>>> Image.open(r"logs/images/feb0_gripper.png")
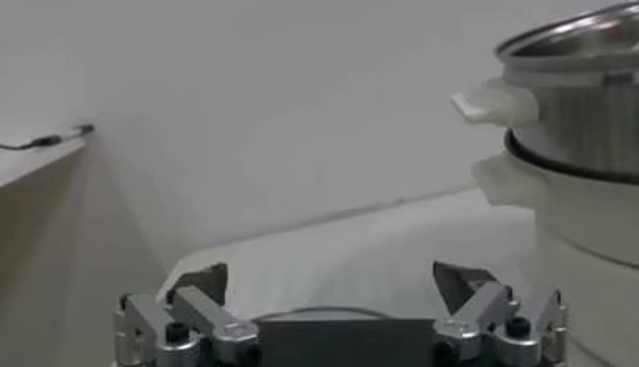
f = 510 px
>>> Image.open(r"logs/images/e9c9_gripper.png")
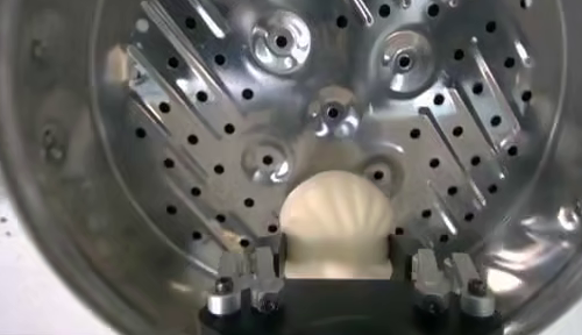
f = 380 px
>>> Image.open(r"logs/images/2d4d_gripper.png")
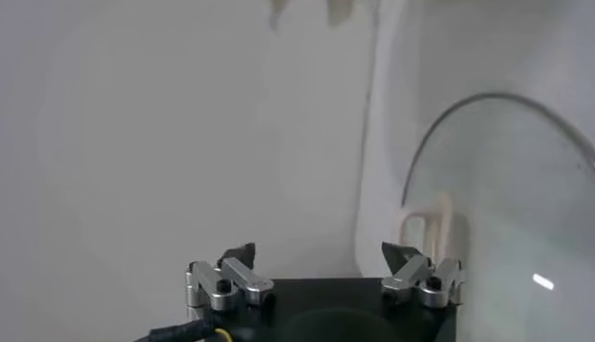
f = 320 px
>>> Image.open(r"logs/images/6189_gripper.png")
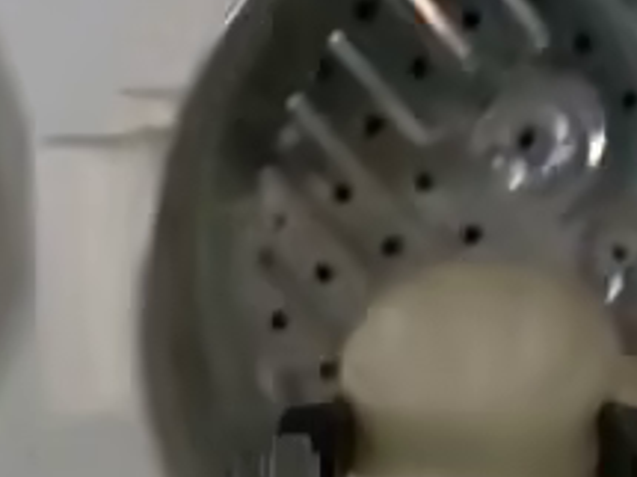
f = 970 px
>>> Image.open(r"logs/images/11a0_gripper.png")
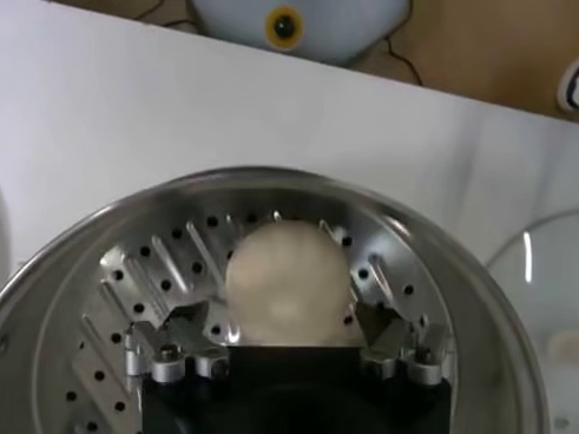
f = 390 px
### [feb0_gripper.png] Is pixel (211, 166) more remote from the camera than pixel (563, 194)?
yep

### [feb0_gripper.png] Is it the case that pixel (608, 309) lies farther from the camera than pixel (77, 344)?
nope

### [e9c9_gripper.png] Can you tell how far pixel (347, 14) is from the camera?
20.8cm

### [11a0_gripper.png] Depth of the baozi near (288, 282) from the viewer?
20.3cm

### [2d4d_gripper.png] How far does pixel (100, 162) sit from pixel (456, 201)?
63.4cm

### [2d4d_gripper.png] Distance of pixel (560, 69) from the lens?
20.0cm

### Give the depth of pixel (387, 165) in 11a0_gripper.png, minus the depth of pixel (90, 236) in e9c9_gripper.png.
18.6cm

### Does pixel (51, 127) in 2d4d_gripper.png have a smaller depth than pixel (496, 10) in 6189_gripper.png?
nope

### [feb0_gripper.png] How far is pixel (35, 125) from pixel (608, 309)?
74.0cm

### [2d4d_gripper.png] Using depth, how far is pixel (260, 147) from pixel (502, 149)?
45.9cm

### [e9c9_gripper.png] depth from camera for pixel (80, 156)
21.9cm

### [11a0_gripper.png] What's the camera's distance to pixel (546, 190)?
43.3cm

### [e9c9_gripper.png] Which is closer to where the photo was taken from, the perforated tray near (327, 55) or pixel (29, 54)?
pixel (29, 54)

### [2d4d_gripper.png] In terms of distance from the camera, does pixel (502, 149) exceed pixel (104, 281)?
nope

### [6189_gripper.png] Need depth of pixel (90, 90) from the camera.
45.6cm

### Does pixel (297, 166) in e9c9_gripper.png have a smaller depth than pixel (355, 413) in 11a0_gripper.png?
nope

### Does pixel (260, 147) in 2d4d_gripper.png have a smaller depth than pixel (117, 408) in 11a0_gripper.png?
nope

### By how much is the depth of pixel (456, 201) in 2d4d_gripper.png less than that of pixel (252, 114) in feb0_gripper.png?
41.4cm

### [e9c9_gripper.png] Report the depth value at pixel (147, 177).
24.9cm

